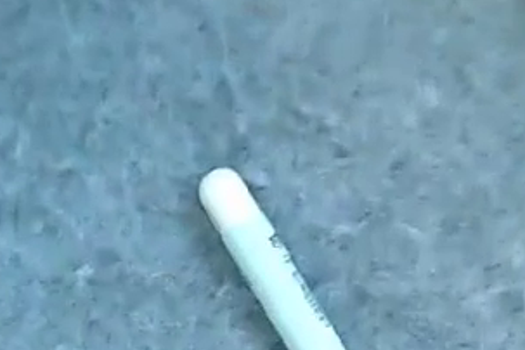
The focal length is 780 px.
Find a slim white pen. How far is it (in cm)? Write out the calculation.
Position in the image: (290, 317)
Opposite edges: (279, 334), (321, 310)
Span in the image = sqrt((321 - 279)^2 + (334 - 310)^2) = 48 px
Actual span ≈ 1.2 cm
Depth = focal length * actual span / span in the image = 780 * 1.2 / 48 = 19.5 cm
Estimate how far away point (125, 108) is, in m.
0.199
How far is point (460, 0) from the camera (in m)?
0.204
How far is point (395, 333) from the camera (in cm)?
20.2
